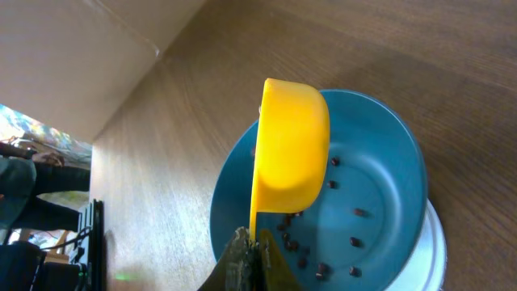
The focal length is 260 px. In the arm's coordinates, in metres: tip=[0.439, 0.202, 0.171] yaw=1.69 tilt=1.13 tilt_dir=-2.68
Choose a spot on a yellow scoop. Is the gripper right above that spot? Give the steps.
Yellow scoop: pixel (293, 136)
Going straight down, the gripper lands at: (366, 279)
Gap right in the image ≈ 0.021 m (measured in the arm's xy plane; from this camera angle, the point appears left of the landing spot)
Gap up in the image ≈ 0.036 m
Image right, in the arm's axes = (cos(yaw), sin(yaw)) = (cos(1.69), sin(1.69)) = (-0.119, 0.993)
Image up, in the arm's axes = (-sin(yaw), cos(yaw)) = (-0.993, -0.119)
Move = gap right × image right + gap up × image up = 0.021 × (-0.119, 0.993) + 0.036 × (-0.993, -0.119) = (-0.038, 0.017) m
Goal = tip + move = (0.439, 0.202) + (-0.038, 0.017) = (0.401, 0.219) m
Distance to move = √((-0.038)² + 0.017²) = 0.042 m
Lined up (within 0.02 m)? 0.042 ≥ 0.02, so no
